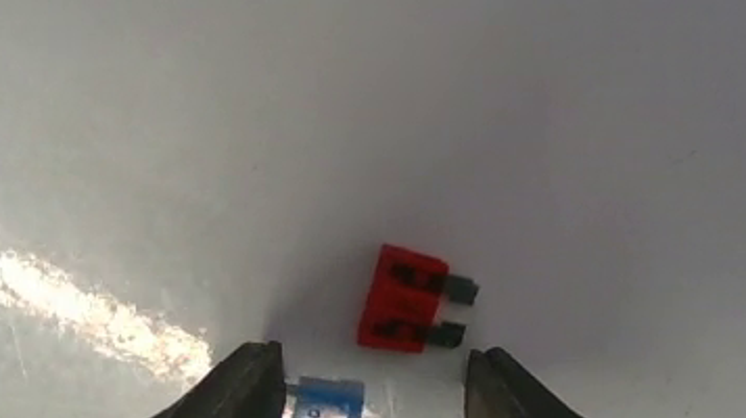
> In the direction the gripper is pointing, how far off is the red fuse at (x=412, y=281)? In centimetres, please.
1.0 cm
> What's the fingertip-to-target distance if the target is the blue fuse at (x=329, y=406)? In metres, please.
0.013 m
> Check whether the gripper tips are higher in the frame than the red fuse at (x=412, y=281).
no
